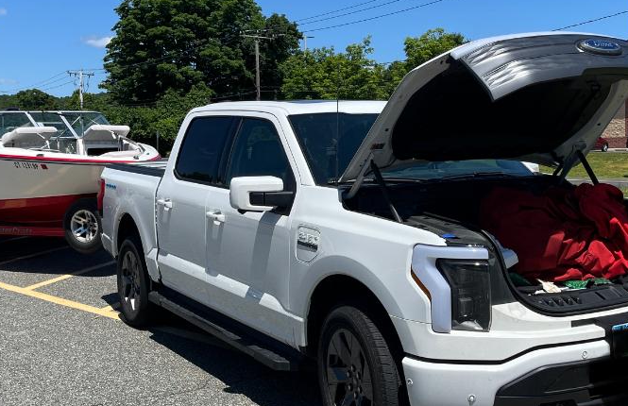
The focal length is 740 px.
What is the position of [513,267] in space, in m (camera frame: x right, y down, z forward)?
(1.10, 0.36, 4.15)

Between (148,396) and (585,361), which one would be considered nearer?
(585,361)

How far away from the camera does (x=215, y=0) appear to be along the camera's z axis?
59.5 meters

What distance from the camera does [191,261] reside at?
5.49 meters

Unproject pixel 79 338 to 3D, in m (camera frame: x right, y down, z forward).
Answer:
(-2.05, 1.19, 6.40)

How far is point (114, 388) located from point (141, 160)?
4985mm

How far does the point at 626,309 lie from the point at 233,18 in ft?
194

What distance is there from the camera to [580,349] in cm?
341

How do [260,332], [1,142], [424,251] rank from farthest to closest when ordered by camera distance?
[1,142]
[260,332]
[424,251]

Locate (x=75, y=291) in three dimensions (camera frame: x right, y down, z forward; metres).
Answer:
(-2.73, 1.01, 8.34)

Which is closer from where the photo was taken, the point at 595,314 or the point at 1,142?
the point at 595,314

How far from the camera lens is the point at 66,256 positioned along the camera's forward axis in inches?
423

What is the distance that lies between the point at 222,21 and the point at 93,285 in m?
53.0

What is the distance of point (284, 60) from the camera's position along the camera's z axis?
220ft

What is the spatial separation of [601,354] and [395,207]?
4.35ft

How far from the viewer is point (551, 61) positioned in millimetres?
3404

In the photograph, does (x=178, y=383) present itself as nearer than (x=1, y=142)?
Yes

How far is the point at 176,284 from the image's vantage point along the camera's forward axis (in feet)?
18.9

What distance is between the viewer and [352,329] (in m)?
3.79

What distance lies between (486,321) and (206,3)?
59155 millimetres

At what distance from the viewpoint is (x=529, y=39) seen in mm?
3531

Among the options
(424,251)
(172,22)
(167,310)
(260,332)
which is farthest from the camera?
(172,22)

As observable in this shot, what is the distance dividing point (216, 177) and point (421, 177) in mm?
1507
